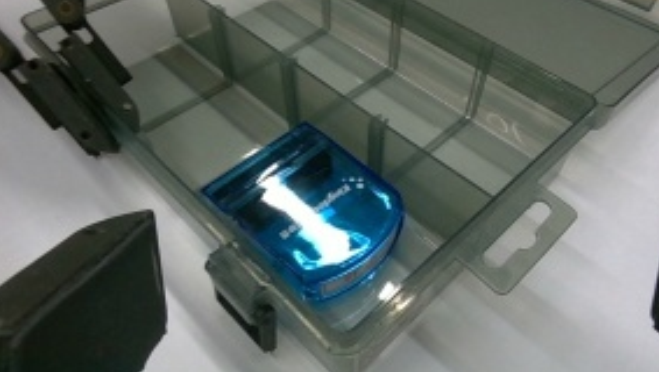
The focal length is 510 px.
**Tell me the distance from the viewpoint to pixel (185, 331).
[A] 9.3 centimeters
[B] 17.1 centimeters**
[B]

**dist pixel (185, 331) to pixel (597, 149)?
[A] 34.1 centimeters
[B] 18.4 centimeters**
[B]

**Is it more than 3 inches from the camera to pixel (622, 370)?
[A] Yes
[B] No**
[A]

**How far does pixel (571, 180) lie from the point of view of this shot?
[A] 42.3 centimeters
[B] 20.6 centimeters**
[B]

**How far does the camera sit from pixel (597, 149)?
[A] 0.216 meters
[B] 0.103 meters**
[A]

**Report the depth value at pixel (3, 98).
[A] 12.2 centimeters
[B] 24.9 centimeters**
[B]

